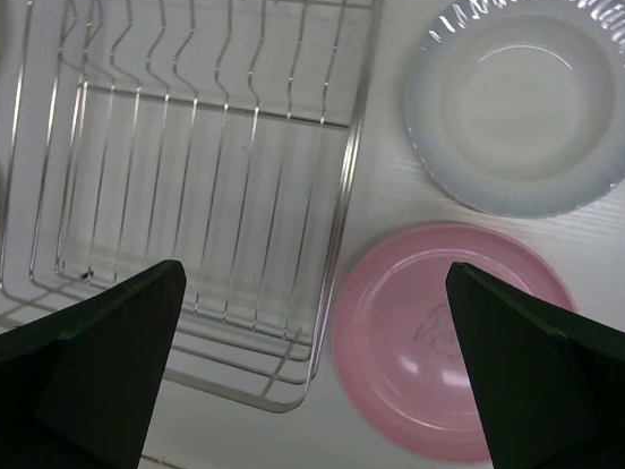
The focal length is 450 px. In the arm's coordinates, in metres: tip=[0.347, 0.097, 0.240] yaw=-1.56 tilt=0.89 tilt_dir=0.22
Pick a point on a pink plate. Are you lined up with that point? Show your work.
Pink plate: at (436, 338)
Where the gripper would land, going straight down: (385, 231)
Gap right in the image ≈ 0.043 m
Gap up in the image ≈ -0.092 m
Image right, in the arm's axes = (cos(yaw), sin(yaw)) = (cos(-1.56), sin(-1.56)) = (0.011, -1.000)
Image up, in the arm's axes = (-sin(yaw), cos(yaw)) = (1.000, 0.011)
Move = gap right × image right + gap up × image up = 0.043 × (0.011, -1.000) + (-0.092) × (1.000, 0.011) = (-0.092, -0.044) m
Target = tip + move = (0.347, 0.097) + (-0.092, -0.044) = (0.255, 0.053) m
Length of the move = √((-0.092)² + (-0.044)²) = 0.102 m
Lined up (within 0.02 m)? 0.102 ≥ 0.02, so no
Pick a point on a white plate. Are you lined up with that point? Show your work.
White plate: at (532, 93)
Where the gripper would land, going straight down: (385, 231)
Gap right in the image ≈ 0.122 m
Gap up in the image ≈ 0.115 m
Image right, in the arm's axes = (cos(yaw), sin(yaw)) = (cos(-1.56), sin(-1.56)) = (0.011, -1.000)
Image up, in the arm's axes = (-sin(yaw), cos(yaw)) = (1.000, 0.011)
Move = gap right × image right + gap up × image up = 0.122 × (0.011, -1.000) + 0.115 × (1.000, 0.011) = (0.116, -0.121) m
Target = tip + move = (0.347, 0.097) + (0.116, -0.121) = (0.463, -0.024) m
Length of the move = √(0.116² + (-0.121)²) = 0.168 m
Lined up (within 0.02 m)? 0.168 ≥ 0.02, so no
